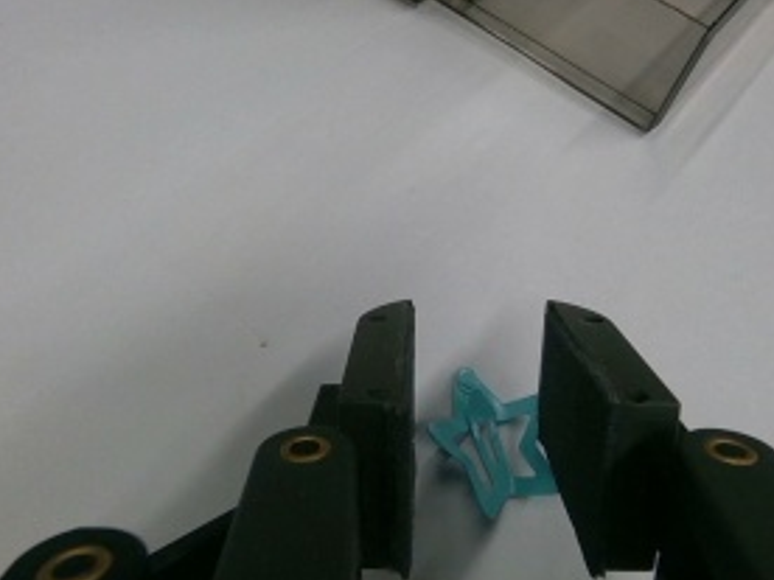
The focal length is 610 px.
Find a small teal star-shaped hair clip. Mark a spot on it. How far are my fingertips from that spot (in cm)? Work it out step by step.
Where the fingertips would meet: at (478, 354), depth ≈ 11.4 cm
Small teal star-shaped hair clip: at (478, 418), depth ≈ 12.0 cm
Ahead = object depth − fingertip depth = 12.0 − 11.4 = 0.6 cm
Right of the fingertips ≈ 0.1 cm
Down from the fingertips ≈ 1.3 cm
Total distance = √(ahead² + right² + down²) = √(0.6² + 0.1² + 1.3²) = 1.4 cm
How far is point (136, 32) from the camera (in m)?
0.164
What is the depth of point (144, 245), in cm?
13.2
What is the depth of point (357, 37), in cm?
17.2
